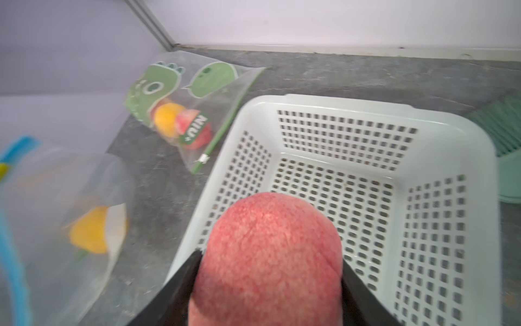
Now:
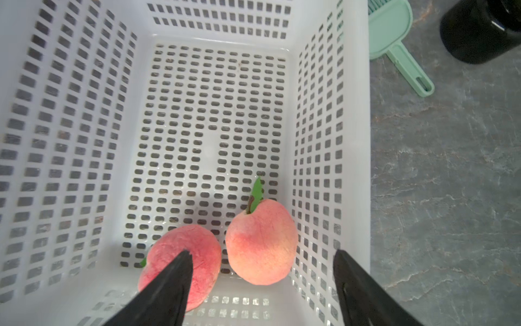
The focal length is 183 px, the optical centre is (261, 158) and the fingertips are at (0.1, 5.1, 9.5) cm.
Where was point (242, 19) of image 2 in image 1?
[353, 154]
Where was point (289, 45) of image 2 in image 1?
[397, 176]
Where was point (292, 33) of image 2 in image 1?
[402, 170]
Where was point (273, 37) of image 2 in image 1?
[381, 167]
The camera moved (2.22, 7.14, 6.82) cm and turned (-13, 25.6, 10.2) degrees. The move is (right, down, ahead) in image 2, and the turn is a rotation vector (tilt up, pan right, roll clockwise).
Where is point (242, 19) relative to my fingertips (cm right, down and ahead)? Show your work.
In image 1: (353, 154)
Lens distortion: small, but non-square pixels can throw off triangulation
Depth ≈ 21.7 cm
Right of the camera ≈ -2.3 cm
Down from the camera ≈ -15.3 cm
Offset = (right, down, depth) - fingertips = (-2.3, -15.3, 21.7) - (0.1, 5.1, 9.5) = (-2.4, -20.4, 12.2) cm
Between the fingers? no
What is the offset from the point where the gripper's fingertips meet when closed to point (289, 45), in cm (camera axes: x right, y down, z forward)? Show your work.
In image 1: (397, 176)
Lens distortion: small, but non-square pixels can throw off triangulation
Depth ≈ 23.6 cm
Right of the camera ≈ 3.5 cm
Down from the camera ≈ -13.5 cm
Offset = (right, down, depth) - fingertips = (3.5, -13.5, 23.6) - (0.1, 5.1, 9.5) = (3.4, -18.6, 14.1) cm
Between the fingers? no
